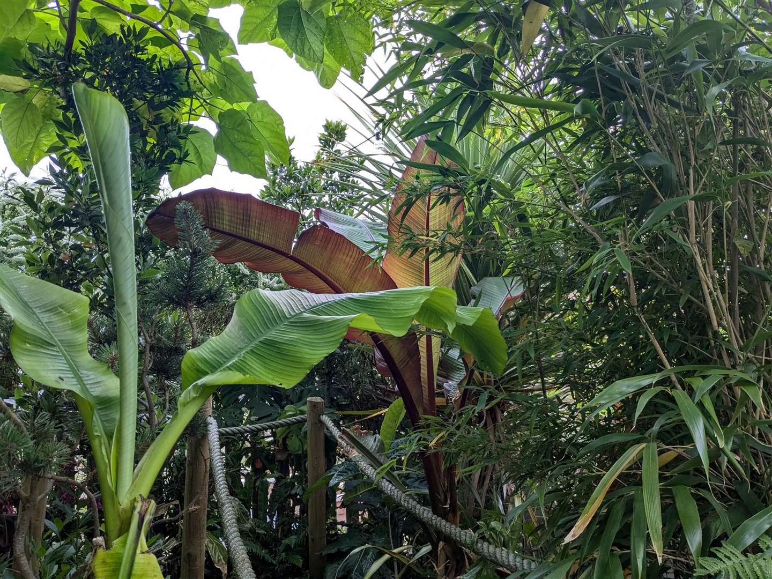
**Question:** Tell me the actual length of the green banana leaf @ (122, 246). Use m. A rough figure will do.
**Answer:** roughly 1.1 m

**Question:** What is the distance between the camera and the green banana leaf @ (122, 246) (m)? A rough figure will do.
**Answer:** roughly 1.8 m

